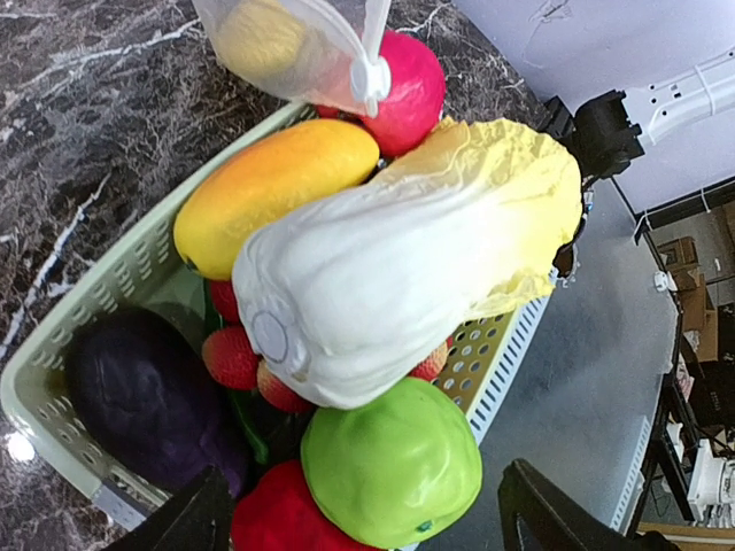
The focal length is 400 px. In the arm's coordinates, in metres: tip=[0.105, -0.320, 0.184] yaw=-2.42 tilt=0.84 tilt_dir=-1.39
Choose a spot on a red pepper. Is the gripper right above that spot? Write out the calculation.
Red pepper: at (279, 517)
Where the gripper would land: (247, 432)
Offset right in the picture: about 0.005 m
Offset up in the picture: about -0.037 m
Picture right, in the arm's axes = (cos(yaw), sin(yaw)) = (cos(-2.42), sin(-2.42)) = (-0.751, -0.661)
Picture up, in the arm's axes = (-sin(yaw), cos(yaw)) = (0.661, -0.751)
Move = offset right * picture right + offset up * picture up = 0.005 * (-0.751, -0.661) + (-0.037) * (0.661, -0.751) = (-0.028, 0.024) m
Goal = tip + move = (0.105, -0.320) + (-0.028, 0.024) = (0.077, -0.296) m
Distance to move = sqrt((-0.028)^2 + 0.024^2) = 0.037 m
Lined up (within 0.02 m)? 0.037 >= 0.02, so no
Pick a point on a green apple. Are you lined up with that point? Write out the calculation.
Green apple: at (392, 464)
Where the gripper would land: (247, 432)
Offset right in the picture: about 0.028 m
Offset up in the picture: about -0.002 m
Picture right, in the arm's axes = (cos(yaw), sin(yaw)) = (cos(-2.42), sin(-2.42)) = (-0.751, -0.661)
Picture up, in the arm's axes = (-sin(yaw), cos(yaw)) = (0.661, -0.751)
Move = offset right * picture right + offset up * picture up = 0.028 * (-0.751, -0.661) + (-0.002) * (0.661, -0.751) = (-0.022, -0.017) m
Goal = tip + move = (0.105, -0.320) + (-0.022, -0.017) = (0.083, -0.337) m
Distance to move = sqrt((-0.022)^2 + (-0.017)^2) = 0.028 m
Lined up (within 0.02 m)? 0.028 >= 0.02, so no
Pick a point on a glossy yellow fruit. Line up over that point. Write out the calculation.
Glossy yellow fruit: at (312, 160)
Where the gripper would land: (247, 432)
Offset right in the picture: about 0.008 m
Offset up in the picture: about 0.130 m
Picture right, in the arm's axes = (cos(yaw), sin(yaw)) = (cos(-2.42), sin(-2.42)) = (-0.751, -0.661)
Picture up, in the arm's axes = (-sin(yaw), cos(yaw)) = (0.661, -0.751)
Move = offset right * picture right + offset up * picture up = 0.008 * (-0.751, -0.661) + 0.130 * (0.661, -0.751) = (0.080, -0.103) m
Goal = tip + move = (0.105, -0.320) + (0.080, -0.103) = (0.185, -0.423) m
Distance to move = sqrt(0.080^2 + (-0.103)^2) = 0.130 m
Lined up to begin with (within 0.02 m)? 0.130 >= 0.02, so no
